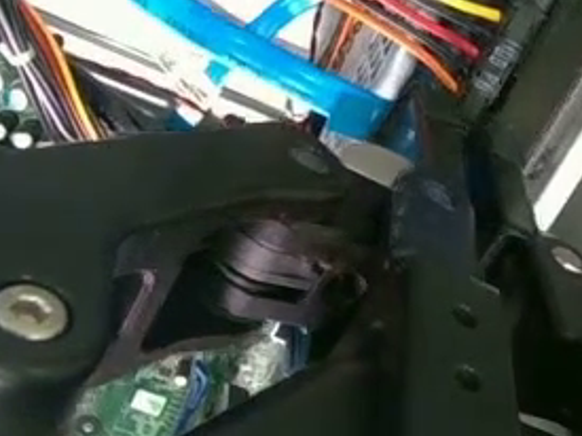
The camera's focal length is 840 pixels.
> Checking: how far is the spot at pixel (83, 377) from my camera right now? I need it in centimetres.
7.1 cm
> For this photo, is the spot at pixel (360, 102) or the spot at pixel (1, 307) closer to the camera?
The spot at pixel (1, 307)
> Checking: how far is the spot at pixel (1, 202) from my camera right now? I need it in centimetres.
8.2 cm
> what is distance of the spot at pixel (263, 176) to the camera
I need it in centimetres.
10.4 cm
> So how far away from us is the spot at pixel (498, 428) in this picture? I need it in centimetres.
7.5 cm
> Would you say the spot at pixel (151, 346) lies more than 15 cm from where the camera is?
No
